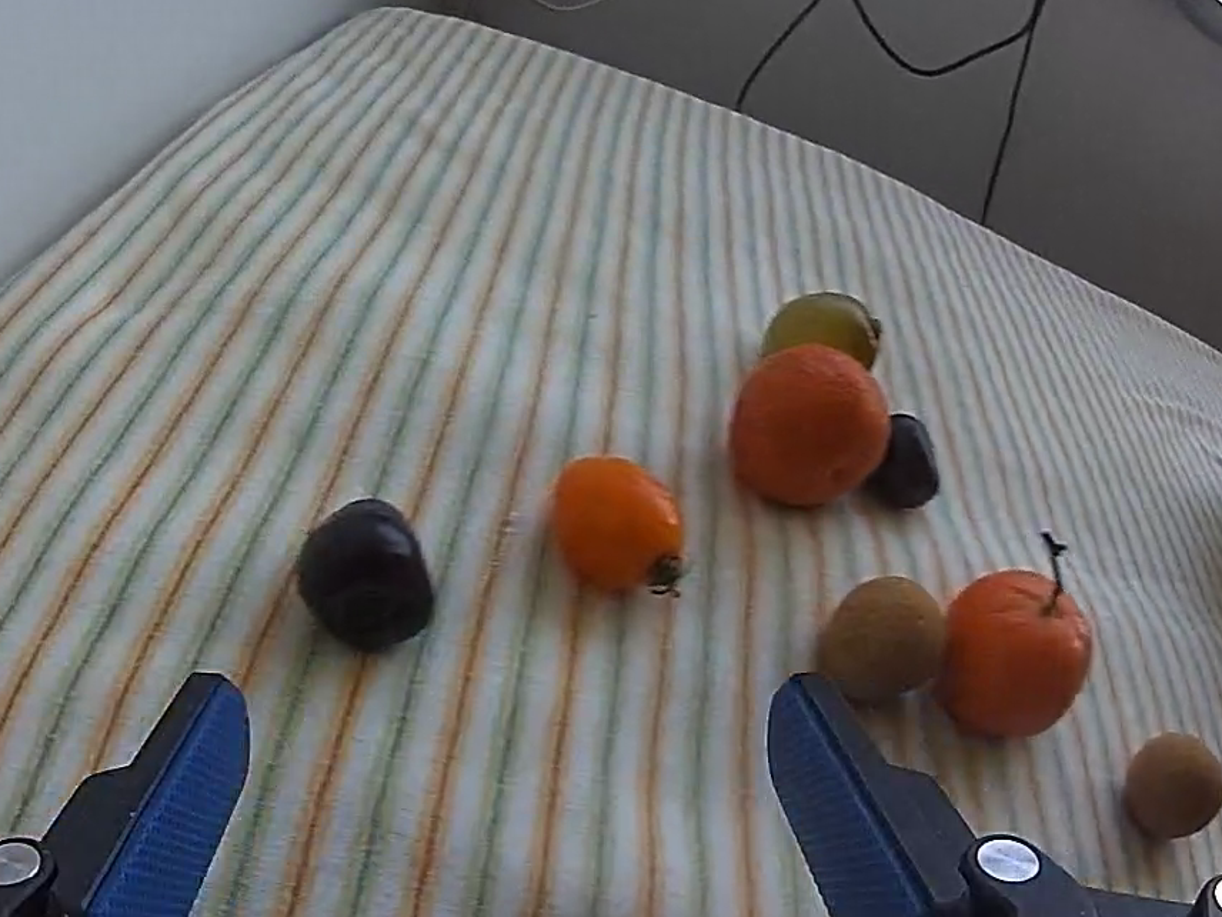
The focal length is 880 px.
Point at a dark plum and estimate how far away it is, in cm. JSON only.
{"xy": [364, 574], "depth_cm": 14.2}
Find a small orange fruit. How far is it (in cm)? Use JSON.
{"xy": [615, 520], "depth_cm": 16.8}
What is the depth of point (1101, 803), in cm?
16.0
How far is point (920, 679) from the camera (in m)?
0.163
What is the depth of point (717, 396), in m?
0.230
